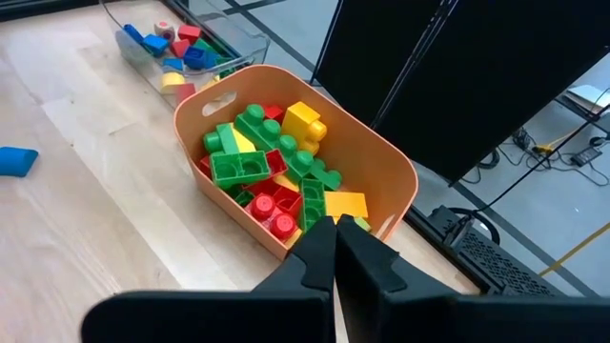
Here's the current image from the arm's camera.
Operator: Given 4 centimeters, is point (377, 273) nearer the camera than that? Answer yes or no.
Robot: No.
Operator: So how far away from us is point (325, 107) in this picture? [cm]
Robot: 42.1 centimeters.
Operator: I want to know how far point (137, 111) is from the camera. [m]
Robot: 0.482 meters.
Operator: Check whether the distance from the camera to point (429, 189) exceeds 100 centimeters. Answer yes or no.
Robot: Yes.
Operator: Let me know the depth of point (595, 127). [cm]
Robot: 233.4 centimeters.
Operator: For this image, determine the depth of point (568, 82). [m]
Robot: 1.126 meters.
